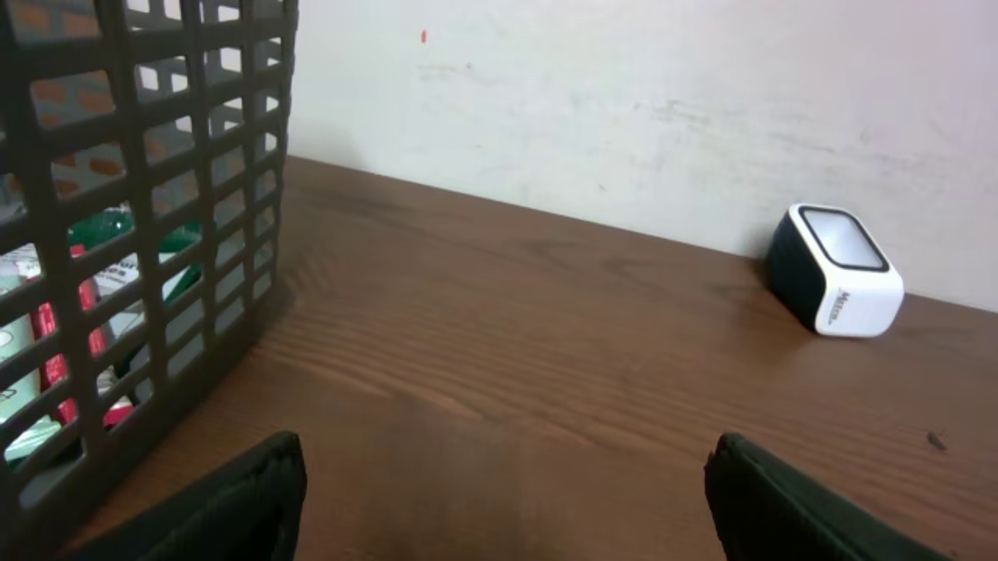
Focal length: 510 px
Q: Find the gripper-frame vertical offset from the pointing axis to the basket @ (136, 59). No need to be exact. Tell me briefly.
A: You'd move 6 centimetres up.
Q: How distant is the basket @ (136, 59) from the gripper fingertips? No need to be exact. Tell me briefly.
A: The fingertips are 18 centimetres from the basket.
